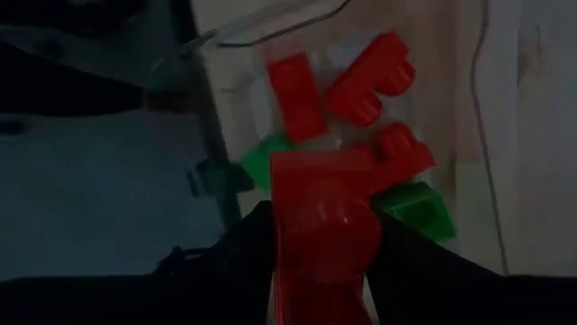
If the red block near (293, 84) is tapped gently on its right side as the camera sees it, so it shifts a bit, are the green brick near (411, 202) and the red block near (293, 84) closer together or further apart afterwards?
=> Further apart.
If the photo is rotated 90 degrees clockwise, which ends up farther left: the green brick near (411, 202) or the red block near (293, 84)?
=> The green brick.
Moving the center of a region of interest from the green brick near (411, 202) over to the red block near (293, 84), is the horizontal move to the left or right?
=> Left.
